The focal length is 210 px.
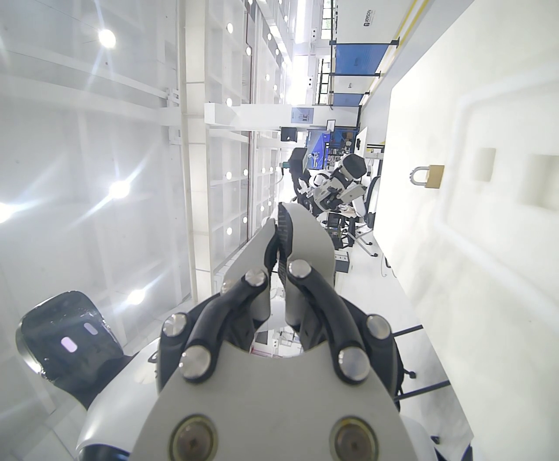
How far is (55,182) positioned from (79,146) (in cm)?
52.4

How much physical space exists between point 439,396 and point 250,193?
496.4cm

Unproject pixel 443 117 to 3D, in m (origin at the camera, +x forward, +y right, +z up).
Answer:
(0.403, 0.328, 0.208)

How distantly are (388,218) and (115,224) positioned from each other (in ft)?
11.931

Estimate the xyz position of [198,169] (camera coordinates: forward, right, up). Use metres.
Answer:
(3.833, -1.504, 0.957)

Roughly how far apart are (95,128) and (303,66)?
17.057ft

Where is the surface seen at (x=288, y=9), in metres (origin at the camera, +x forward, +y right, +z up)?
(5.160, 0.205, 5.544)

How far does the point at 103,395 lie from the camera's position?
34.8 centimetres

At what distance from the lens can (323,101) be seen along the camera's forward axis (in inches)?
215.01

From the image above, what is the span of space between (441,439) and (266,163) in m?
5.590

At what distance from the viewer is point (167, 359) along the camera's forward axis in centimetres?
6.3

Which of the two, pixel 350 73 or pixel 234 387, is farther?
pixel 350 73

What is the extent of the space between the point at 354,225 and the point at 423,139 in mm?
3005

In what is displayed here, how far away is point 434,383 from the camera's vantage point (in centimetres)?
138.3

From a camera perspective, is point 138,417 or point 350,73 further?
point 350,73

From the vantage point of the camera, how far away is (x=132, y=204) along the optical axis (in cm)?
306.6

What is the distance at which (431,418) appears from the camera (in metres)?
1.350

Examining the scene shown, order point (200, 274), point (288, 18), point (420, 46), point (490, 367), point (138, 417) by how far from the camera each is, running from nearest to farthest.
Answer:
point (490, 367) → point (138, 417) → point (420, 46) → point (200, 274) → point (288, 18)

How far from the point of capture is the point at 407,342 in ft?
6.283

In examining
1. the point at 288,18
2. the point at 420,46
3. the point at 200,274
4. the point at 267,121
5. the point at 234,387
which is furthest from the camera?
the point at 288,18

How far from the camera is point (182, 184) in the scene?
12.555ft

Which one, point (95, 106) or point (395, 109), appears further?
point (95, 106)

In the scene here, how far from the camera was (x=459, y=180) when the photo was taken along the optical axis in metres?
0.291
